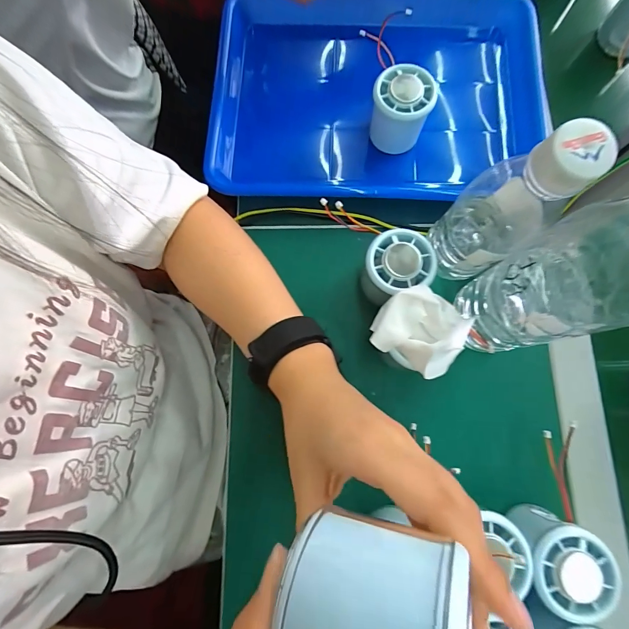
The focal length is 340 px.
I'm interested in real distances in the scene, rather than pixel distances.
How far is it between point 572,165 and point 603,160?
1.3cm

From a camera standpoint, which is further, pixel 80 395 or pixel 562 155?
pixel 80 395

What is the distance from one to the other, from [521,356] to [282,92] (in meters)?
0.45

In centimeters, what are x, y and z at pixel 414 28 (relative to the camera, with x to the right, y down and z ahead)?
(11.3, -32.0, 38.1)

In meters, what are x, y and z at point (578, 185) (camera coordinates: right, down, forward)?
(0.129, -0.063, 0.167)

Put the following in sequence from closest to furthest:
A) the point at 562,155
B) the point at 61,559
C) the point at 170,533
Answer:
the point at 562,155
the point at 61,559
the point at 170,533

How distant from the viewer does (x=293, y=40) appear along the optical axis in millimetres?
411

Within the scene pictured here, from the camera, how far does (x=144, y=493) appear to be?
0.35 meters

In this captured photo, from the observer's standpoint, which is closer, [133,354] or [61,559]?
[61,559]

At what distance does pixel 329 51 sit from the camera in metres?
0.42

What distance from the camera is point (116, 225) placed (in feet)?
0.81

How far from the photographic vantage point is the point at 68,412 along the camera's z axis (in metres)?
0.24

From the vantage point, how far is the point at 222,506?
0.41 m

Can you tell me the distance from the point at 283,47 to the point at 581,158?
40.1 cm

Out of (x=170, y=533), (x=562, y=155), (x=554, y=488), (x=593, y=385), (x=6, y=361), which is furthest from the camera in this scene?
(x=170, y=533)

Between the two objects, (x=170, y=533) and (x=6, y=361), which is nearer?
(x=6, y=361)

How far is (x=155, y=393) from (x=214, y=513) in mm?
183

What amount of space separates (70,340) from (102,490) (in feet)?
0.41

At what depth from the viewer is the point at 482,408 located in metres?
0.32

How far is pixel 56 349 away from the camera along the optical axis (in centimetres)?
22.9

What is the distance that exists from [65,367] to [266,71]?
42.7cm

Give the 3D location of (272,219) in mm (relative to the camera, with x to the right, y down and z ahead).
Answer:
(-42, -96, 346)

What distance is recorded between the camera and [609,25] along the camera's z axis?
0.36 m
